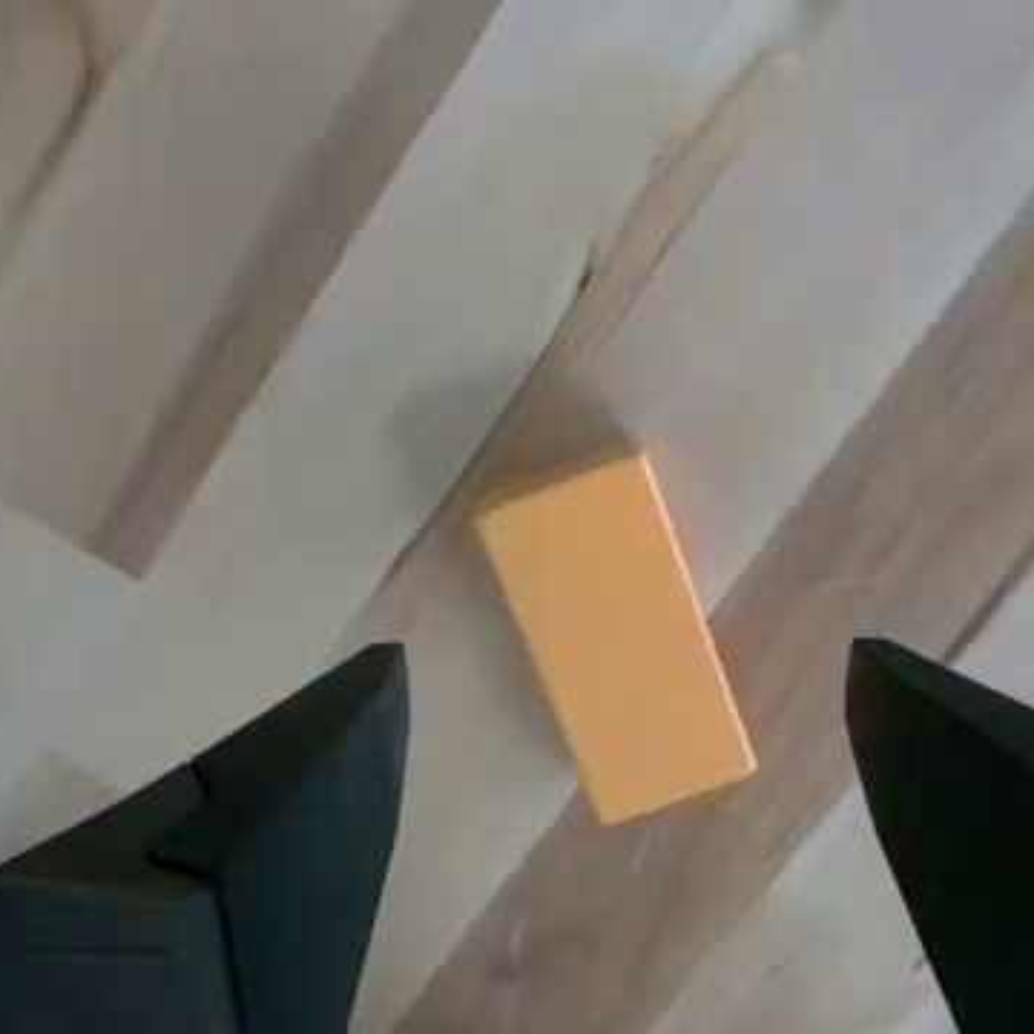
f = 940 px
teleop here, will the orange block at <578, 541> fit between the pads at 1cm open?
No.
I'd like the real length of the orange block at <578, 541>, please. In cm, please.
Approx. 6.2cm.
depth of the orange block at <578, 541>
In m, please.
Approx. 0.158m.
